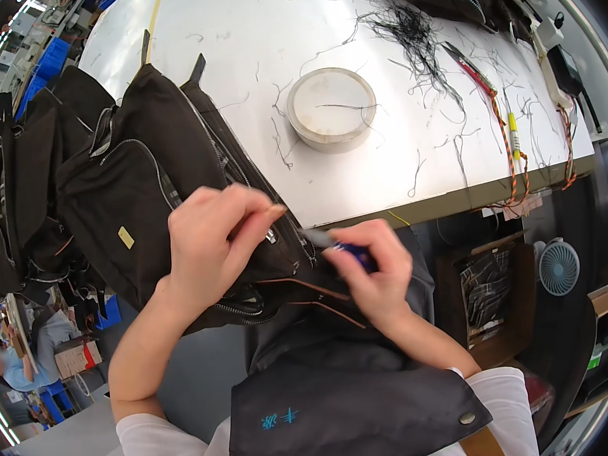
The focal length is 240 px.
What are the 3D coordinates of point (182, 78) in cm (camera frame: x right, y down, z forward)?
(-18.7, -23.3, 28.8)

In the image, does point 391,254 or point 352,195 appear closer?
point 391,254

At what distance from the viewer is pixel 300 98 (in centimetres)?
22.5

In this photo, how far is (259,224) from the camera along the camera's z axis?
17.9 cm

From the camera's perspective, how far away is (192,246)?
0.483 feet

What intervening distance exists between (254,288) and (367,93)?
0.241m

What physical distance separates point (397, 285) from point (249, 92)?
11.21 inches

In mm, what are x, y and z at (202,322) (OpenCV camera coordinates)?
(-114, 108, 241)

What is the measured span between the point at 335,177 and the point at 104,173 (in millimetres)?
282

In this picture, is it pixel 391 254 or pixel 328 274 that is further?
pixel 328 274

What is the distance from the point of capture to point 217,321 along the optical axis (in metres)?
0.261

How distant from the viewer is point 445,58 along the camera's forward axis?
0.731 ft

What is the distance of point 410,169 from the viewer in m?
0.243

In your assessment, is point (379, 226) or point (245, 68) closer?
point (379, 226)

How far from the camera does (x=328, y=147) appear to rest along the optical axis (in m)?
0.258

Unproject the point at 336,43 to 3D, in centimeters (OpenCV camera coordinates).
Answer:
(4.6, -24.3, 24.9)

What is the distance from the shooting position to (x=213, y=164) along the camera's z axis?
0.224 m

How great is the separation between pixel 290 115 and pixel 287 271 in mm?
154

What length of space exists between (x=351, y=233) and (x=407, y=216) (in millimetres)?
83

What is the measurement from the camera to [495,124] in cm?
21.7

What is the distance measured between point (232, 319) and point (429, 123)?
32.8cm
